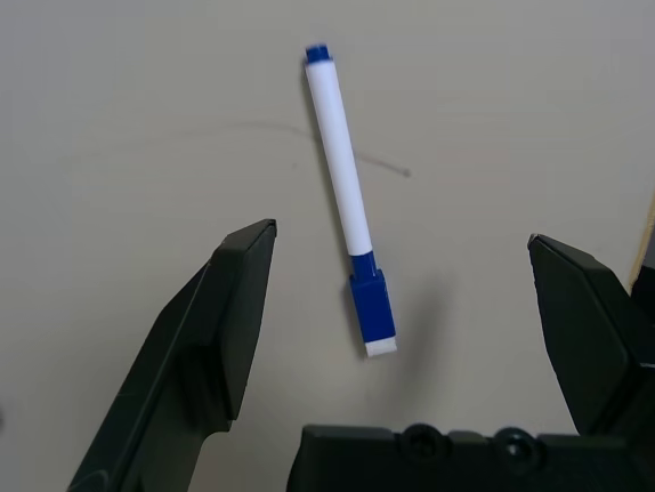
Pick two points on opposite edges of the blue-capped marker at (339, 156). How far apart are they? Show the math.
Real size ≈ 12.6 cm
Endpoints: (316, 46), (382, 354)
Apparent size = √((382 − 316)² + (354 − 46)²) = 315 px
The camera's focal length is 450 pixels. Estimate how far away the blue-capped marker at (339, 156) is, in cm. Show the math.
Distance from the camera = focal length × real size ÷ apparent size = 450 × 12.6 ÷ 315 = 18.0 cm
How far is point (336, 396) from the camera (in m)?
0.201
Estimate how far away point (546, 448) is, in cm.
6.3
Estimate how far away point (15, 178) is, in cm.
16.2
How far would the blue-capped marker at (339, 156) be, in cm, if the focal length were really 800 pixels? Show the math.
Distance from the camera = focal length × real size ÷ apparent size = 800 × 12.6 ÷ 315 = 32.0 cm
